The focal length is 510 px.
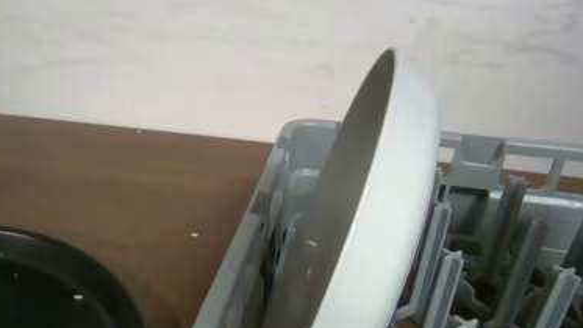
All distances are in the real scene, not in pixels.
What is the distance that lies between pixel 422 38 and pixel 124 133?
0.374 metres

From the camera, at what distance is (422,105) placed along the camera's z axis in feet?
0.569

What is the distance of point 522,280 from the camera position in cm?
34.5

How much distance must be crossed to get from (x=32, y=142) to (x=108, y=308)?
0.364 m

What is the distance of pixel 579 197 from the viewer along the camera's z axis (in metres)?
0.422

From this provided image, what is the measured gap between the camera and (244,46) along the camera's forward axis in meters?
0.608

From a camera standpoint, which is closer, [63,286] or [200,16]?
[63,286]

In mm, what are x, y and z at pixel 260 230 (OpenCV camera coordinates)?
(-18, 38, 285)

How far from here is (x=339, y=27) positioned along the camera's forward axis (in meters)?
0.588

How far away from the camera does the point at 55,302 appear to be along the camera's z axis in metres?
0.341

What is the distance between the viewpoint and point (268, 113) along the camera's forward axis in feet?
2.093

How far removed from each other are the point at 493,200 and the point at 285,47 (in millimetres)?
290

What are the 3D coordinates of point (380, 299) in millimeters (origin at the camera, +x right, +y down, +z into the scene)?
(25, 38, 147)

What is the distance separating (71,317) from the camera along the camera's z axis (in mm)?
328

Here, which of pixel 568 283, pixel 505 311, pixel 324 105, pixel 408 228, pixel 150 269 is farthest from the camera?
pixel 324 105

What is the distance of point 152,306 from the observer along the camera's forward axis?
353 mm

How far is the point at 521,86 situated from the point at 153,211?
410 mm

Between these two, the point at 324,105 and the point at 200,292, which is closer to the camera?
the point at 200,292

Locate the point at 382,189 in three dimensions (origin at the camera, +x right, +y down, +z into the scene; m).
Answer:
(0.025, 0.008, 0.152)

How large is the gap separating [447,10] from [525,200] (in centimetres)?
23.8

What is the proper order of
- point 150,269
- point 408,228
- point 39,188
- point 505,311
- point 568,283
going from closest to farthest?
point 408,228 < point 568,283 < point 505,311 < point 150,269 < point 39,188

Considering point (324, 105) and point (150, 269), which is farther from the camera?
point (324, 105)

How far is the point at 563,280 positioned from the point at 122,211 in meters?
0.358
